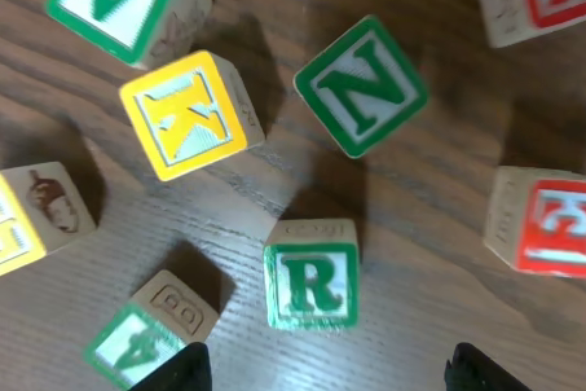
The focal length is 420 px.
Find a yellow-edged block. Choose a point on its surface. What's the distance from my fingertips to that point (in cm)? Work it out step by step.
Where the fingertips would meet: at (322, 368), depth ≈ 9.5 cm
Yellow-edged block: at (186, 101), depth ≈ 12.1 cm
Forward = object depth - fingertip depth = 12.1 - 9.5 = 2.6 cm
Right of the fingertips ≈ -3.9 cm
Down from the fingertips ≈ -6.8 cm
Distance = √(forward² + right² + down²) = √(2.6² + (-3.9)² + (-6.8)²) = 8.3 cm
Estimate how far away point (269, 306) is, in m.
0.14
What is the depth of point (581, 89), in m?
0.15
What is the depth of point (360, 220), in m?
0.16
